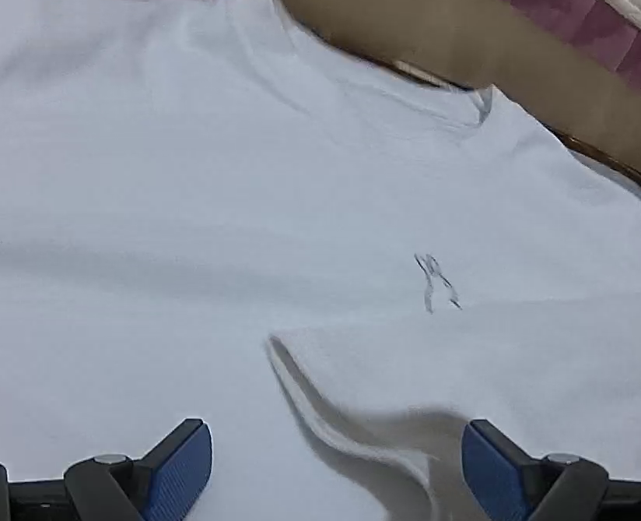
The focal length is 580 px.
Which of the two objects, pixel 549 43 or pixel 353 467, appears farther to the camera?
pixel 549 43

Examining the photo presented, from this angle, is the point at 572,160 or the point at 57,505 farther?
the point at 572,160

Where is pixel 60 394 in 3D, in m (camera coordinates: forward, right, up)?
(0.154, -0.076, -0.038)

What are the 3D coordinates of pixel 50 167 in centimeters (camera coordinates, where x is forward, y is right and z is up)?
(19.4, -9.9, 3.5)

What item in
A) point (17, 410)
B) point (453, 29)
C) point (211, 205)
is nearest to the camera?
point (17, 410)

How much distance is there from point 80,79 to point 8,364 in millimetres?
133

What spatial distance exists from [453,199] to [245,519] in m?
0.20

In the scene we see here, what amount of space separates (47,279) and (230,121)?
4.75 inches

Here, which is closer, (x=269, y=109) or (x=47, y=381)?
(x=47, y=381)

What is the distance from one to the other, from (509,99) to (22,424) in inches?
15.47

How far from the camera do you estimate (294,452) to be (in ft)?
0.57

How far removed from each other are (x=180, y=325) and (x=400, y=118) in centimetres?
20.4

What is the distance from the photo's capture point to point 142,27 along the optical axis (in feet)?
0.89

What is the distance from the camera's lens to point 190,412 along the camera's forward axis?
169 millimetres

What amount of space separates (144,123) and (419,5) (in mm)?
210

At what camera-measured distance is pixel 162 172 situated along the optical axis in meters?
0.22

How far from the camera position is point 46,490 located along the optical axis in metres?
0.09

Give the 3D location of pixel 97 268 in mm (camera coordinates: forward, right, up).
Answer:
(181, -73, -2)

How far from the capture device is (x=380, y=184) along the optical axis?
0.28m

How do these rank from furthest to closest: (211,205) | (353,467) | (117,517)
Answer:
(211,205) > (353,467) > (117,517)

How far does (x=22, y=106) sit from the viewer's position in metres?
0.20

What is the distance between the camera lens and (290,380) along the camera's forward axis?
18.5 centimetres

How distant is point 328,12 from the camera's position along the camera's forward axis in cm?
34.9
